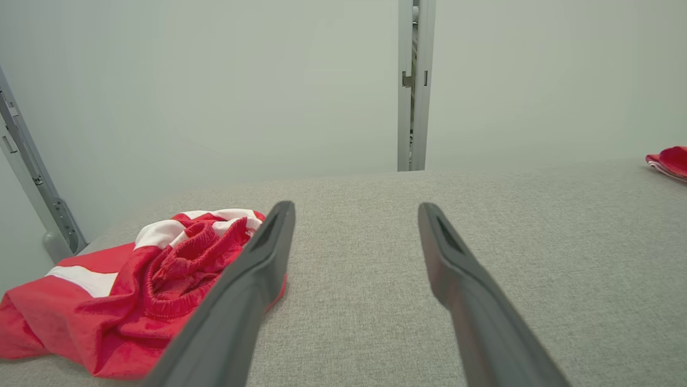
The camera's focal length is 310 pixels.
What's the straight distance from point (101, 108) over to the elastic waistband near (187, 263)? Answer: 30.0 inches
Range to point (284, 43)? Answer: 27.9 inches
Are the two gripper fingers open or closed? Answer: They are open.
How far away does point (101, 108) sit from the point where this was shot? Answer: 30.0 inches
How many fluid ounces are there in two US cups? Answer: 16 fluid ounces
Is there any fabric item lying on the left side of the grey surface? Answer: Yes, a fabric item is lying on the left side of the grey surface.
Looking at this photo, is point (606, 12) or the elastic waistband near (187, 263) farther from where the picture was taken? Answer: point (606, 12)
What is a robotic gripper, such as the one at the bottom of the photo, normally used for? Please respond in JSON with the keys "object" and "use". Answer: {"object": "robotic gripper", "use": "grasping and holding objects"}
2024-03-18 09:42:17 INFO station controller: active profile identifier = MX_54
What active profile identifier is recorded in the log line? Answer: The active profile identifier recorded is MX_54.
